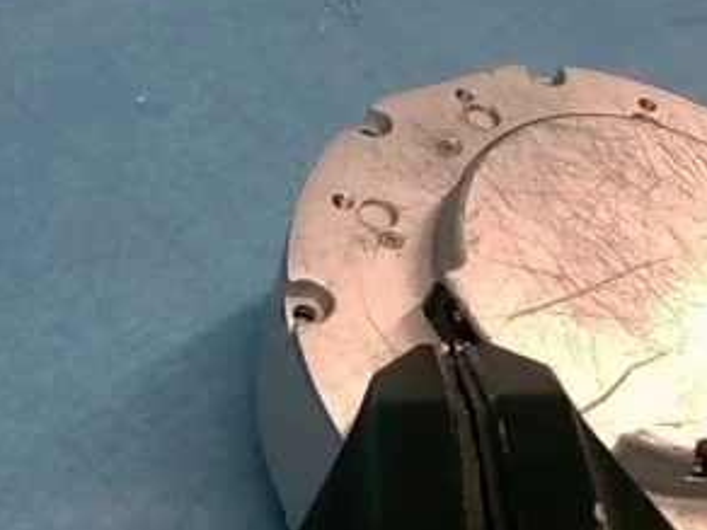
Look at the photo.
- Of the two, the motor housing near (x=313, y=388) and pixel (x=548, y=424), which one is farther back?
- The motor housing near (x=313, y=388)
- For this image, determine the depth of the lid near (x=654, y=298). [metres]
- 0.119 m
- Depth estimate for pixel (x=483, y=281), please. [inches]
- 4.5 in
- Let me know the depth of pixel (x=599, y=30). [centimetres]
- 25.4 cm
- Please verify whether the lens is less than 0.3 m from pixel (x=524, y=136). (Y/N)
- Y
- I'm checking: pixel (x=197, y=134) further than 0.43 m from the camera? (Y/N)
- N
